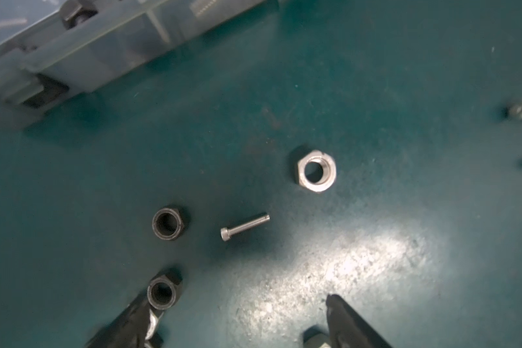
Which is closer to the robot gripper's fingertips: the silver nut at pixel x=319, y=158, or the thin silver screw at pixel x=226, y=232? The thin silver screw.
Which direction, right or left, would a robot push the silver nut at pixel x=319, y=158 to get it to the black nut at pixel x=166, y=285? Left.
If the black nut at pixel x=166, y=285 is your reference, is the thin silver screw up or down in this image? Up.
